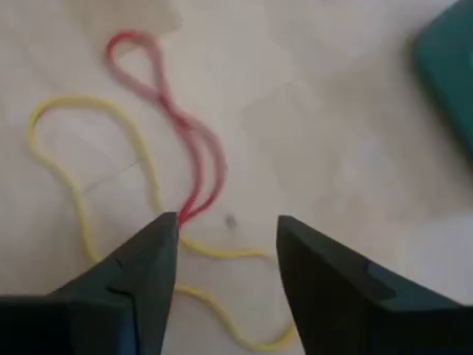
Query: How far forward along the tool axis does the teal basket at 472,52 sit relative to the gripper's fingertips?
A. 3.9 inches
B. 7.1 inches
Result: A
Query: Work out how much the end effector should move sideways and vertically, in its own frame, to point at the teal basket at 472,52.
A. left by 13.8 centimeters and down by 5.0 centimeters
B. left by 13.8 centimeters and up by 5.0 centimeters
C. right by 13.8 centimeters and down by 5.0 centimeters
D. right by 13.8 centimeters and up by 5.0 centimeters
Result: D
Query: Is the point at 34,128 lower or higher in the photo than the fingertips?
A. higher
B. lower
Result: A
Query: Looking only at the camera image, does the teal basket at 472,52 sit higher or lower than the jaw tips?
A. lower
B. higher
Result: B
